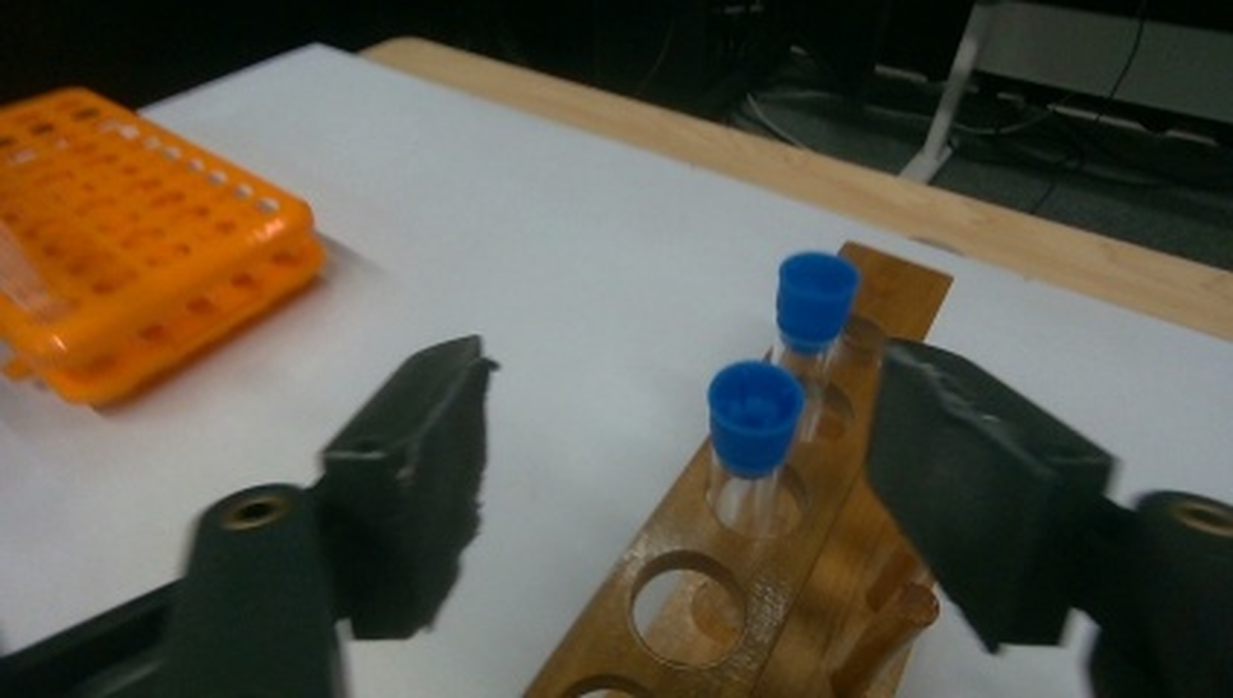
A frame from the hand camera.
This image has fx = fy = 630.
Prompt: Output the position of the blue-capped test tube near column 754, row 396 relative to the camera: x, y, z in metres, axes x right, y down, z forward.
Response: (0.025, 0.009, 0.114)

